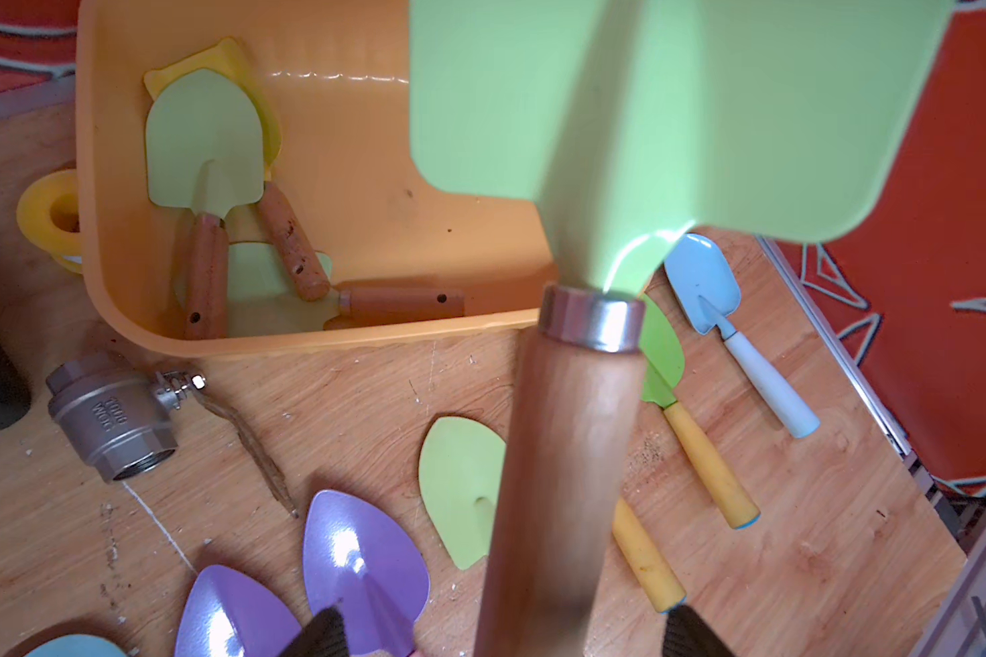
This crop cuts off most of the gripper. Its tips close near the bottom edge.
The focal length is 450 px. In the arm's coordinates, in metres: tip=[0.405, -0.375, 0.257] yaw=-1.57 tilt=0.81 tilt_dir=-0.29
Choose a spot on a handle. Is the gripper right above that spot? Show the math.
Handle: at (773, 385)
Spot straight below the gripper: (502, 629)
Gap right in the picture ≈ 0.314 m
Gap up in the picture ≈ 0.131 m
Picture right, in the arm's axes = (cos(yaw), sin(yaw)) = (cos(-1.57), sin(-1.57)) = (0.001, -1.000)
Picture up, in the arm's axes = (-sin(yaw), cos(yaw)) = (1.000, 0.001)
Move = gap right × picture right + gap up × picture up = 0.314 × (0.001, -1.000) + 0.131 × (1.000, 0.001) = (0.131, -0.314) m
Goal = tip + move = (0.405, -0.375) + (0.131, -0.314) = (0.536, -0.689) m
Distance to move = √(0.131² + (-0.314)²) = 0.340 m
Lined up (within 0.02 m)? 0.340 ≥ 0.02, so no
